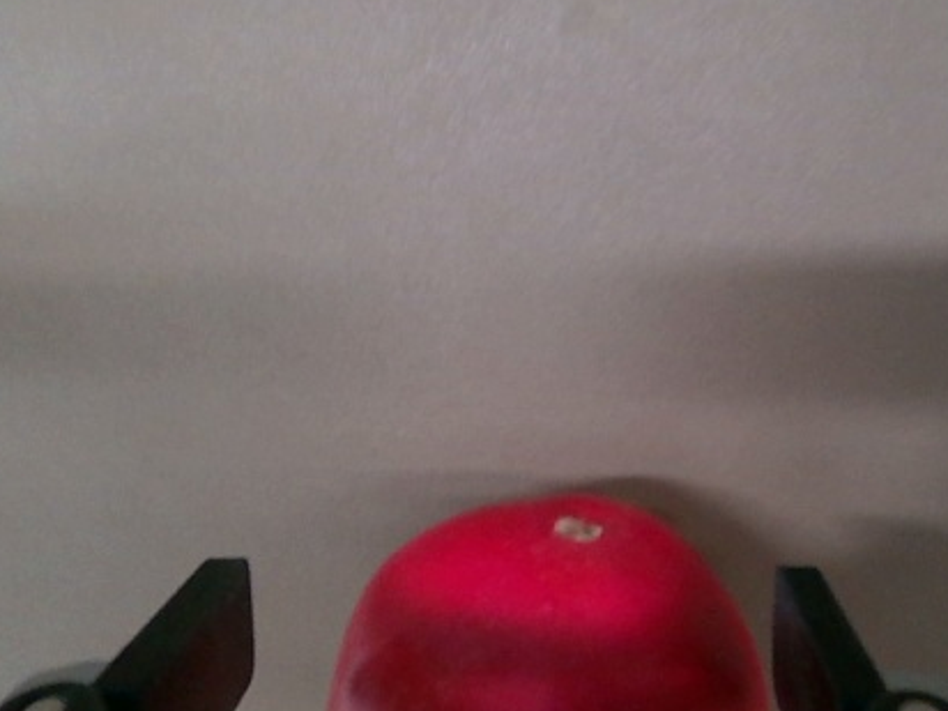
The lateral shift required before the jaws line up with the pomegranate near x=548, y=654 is 0.2 inches right.
